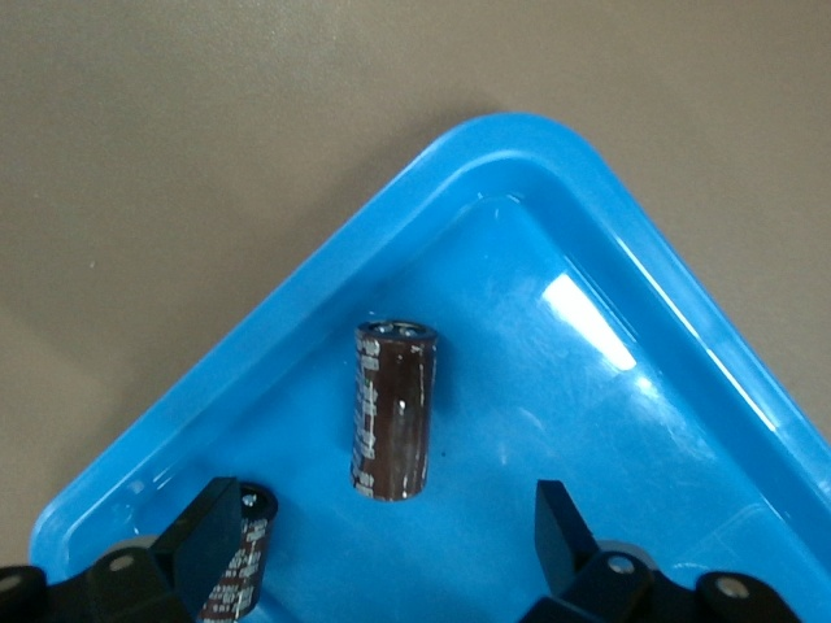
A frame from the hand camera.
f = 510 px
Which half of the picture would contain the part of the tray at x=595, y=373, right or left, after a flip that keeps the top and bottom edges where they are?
Left.
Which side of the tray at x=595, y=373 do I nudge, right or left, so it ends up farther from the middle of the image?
Left.
